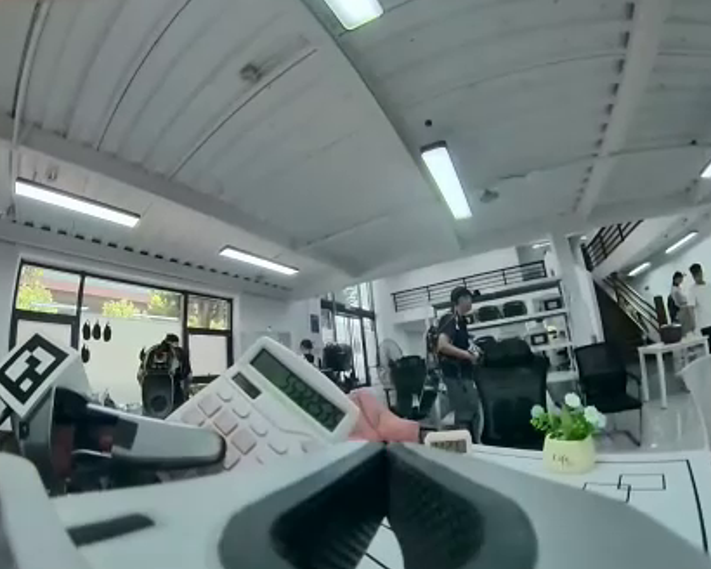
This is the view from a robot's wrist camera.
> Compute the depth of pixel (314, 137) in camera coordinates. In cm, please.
about 205 cm
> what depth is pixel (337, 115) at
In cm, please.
about 186 cm
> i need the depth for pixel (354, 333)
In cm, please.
about 474 cm
